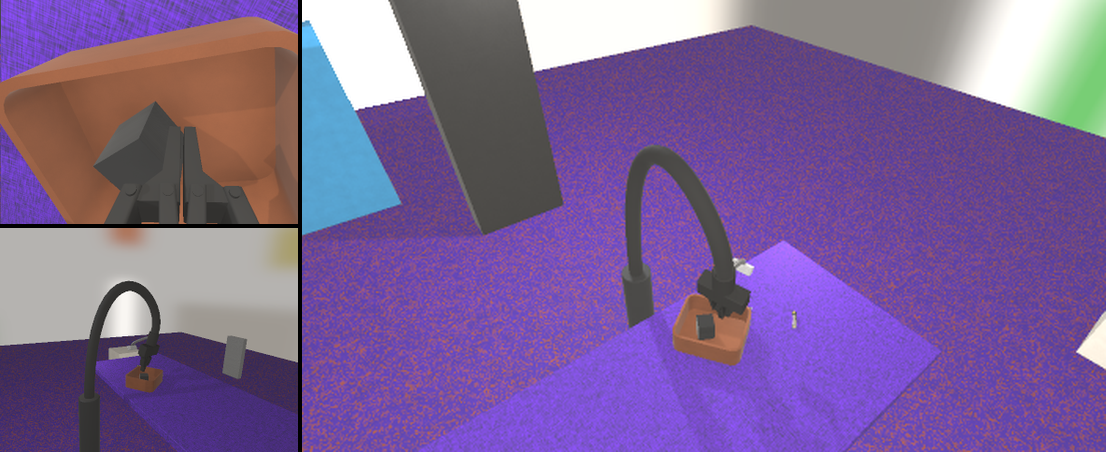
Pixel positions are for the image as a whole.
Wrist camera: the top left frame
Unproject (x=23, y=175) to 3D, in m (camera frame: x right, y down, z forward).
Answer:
(-0.139, 0.071, 0.270)

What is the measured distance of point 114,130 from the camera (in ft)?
0.667

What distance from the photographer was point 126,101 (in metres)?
0.185

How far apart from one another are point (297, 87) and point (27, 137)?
0.559ft

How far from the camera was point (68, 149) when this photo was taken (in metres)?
0.191

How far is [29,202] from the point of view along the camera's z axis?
0.296 m

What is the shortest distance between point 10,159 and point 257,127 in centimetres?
25.9

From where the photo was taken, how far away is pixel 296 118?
0.370ft

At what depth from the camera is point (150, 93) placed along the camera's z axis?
0.176 meters

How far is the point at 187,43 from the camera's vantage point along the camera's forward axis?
9.9cm

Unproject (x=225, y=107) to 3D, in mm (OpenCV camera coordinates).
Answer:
(62, -4, 166)

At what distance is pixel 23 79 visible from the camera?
0.127 m
